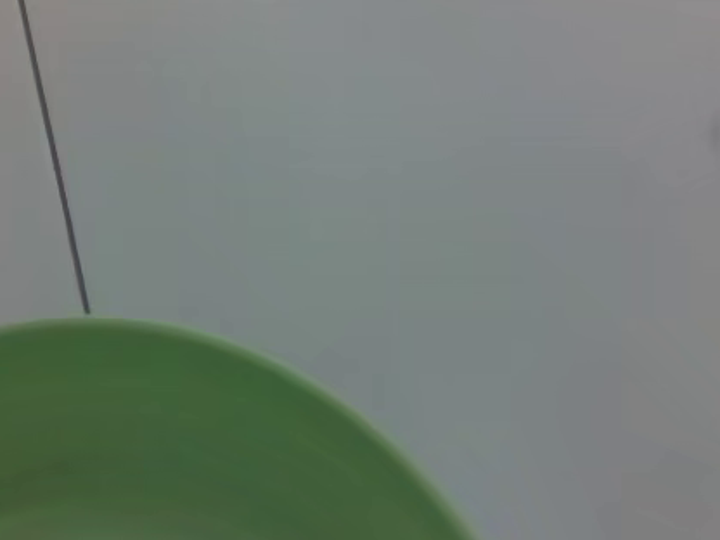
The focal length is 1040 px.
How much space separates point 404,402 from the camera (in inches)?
20.68

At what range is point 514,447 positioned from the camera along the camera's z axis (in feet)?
1.654

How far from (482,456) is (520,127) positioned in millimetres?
176

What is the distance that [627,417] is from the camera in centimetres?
49.8

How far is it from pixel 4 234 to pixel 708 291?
39.4 cm

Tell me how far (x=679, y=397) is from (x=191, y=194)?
0.284 m

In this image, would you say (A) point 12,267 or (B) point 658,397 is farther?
(A) point 12,267

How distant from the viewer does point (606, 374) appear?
0.507m

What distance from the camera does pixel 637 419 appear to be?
1.628 feet

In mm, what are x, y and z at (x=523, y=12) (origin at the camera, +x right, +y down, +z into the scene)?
(89, -140, 583)

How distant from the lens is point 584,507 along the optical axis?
0.487 metres

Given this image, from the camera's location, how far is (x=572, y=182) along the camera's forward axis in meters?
0.544

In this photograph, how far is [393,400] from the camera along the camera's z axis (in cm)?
52.7

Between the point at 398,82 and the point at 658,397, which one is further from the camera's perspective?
the point at 398,82

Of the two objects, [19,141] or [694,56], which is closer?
[694,56]

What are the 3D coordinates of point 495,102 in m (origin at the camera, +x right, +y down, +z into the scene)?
(0.072, -0.089, 0.570)

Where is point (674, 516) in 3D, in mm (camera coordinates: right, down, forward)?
(140, 110, 477)

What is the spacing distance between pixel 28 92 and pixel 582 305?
366mm

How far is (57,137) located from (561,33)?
0.303 meters

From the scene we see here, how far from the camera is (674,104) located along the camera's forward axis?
0.544 meters

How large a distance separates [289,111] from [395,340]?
153mm
